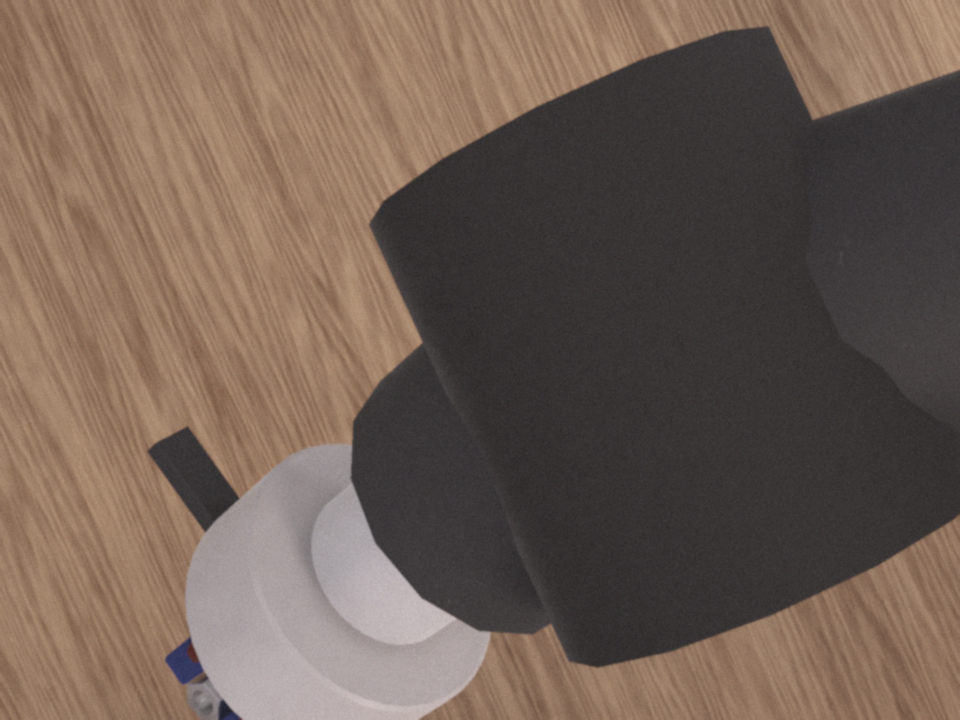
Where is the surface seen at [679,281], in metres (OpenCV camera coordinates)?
(0.036, -0.014, 0.270)

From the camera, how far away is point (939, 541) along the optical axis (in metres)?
0.788

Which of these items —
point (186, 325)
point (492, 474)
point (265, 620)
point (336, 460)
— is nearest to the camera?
point (492, 474)

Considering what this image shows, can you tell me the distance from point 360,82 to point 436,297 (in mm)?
526

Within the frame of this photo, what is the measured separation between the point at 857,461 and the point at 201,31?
1.978 ft

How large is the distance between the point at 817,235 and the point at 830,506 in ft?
0.166

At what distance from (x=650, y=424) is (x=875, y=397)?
4.3cm

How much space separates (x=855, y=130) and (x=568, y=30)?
0.526 metres

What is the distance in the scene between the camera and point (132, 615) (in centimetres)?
78.5

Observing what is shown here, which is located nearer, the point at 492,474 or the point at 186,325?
the point at 492,474

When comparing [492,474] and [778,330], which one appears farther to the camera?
[492,474]

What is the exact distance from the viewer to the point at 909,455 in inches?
10.88

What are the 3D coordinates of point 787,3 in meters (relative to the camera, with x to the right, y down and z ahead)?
(0.165, -0.192, 0.800)

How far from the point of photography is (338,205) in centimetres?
79.5

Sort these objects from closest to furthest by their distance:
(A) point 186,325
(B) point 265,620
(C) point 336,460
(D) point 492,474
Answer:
(D) point 492,474 < (B) point 265,620 < (C) point 336,460 < (A) point 186,325

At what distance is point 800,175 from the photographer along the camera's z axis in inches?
11.13

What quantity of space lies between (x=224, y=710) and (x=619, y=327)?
0.227 m

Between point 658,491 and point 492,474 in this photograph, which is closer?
point 658,491

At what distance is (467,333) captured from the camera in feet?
0.948

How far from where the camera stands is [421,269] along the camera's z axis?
29.3 centimetres

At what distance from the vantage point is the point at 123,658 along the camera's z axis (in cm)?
78.4

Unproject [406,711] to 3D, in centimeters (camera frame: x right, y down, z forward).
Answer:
(-1.8, 8.7, 37.0)

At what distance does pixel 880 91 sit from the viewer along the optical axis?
31.42 inches
